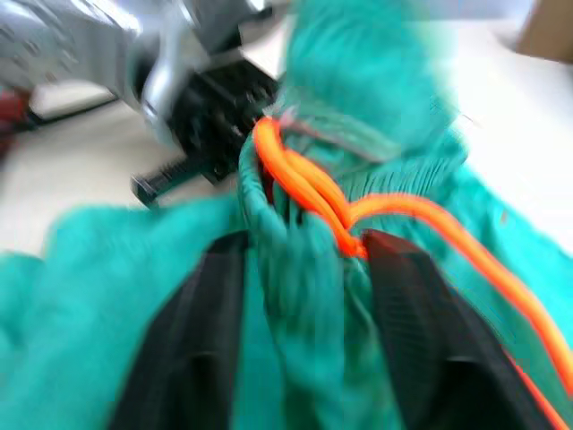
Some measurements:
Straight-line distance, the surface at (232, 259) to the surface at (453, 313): 0.046 m.
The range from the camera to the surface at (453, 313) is 0.066 m.
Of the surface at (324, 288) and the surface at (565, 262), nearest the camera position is the surface at (324, 288).
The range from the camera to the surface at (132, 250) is 0.161 m.
